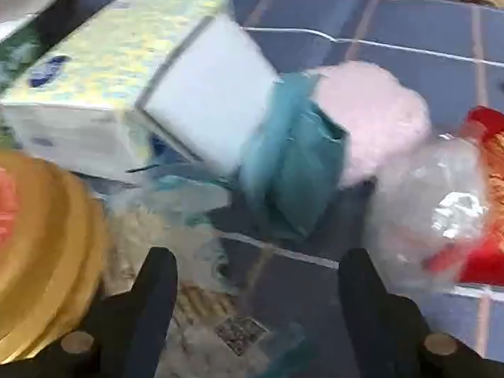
[request] Is the teal cloth seen at (291, 168) narrow enough to fit in the gripper, which opens to 8 cm?
[A] Yes [B] No
[reply] A
[request] Is the tissue pack seen at (188, 104) to the right of the teal cloth seen at (291, 168) or to the left of it, in the image?
[A] right [B] left
[reply] B
[request] Toward the tissue pack seen at (188, 104), does the teal cloth seen at (291, 168) need to move up or down in the image?
[A] down [B] up
[reply] B
